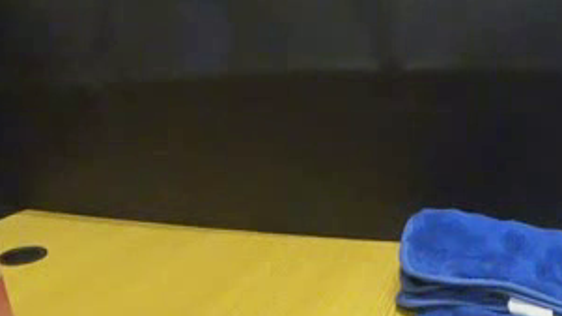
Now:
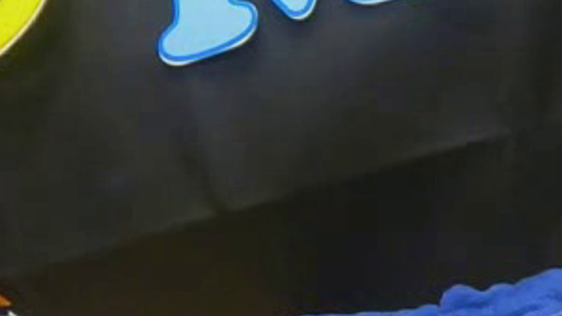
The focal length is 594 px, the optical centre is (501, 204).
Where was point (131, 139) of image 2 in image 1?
out of view
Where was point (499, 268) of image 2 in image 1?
out of view
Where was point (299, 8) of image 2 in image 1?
out of view
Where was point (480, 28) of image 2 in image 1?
out of view
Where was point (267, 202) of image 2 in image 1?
[445, 76]
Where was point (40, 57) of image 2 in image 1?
out of view
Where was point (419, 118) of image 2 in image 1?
out of view
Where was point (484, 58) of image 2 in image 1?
out of view
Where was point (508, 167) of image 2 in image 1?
out of view
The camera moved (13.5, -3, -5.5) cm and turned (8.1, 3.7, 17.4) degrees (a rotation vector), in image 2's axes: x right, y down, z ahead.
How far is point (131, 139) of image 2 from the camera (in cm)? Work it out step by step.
In image 1: out of view, so can't triangulate
Depth ≈ 56.7 cm
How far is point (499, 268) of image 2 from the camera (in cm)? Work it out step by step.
In image 1: out of view, so can't triangulate
Depth ≈ 63.0 cm
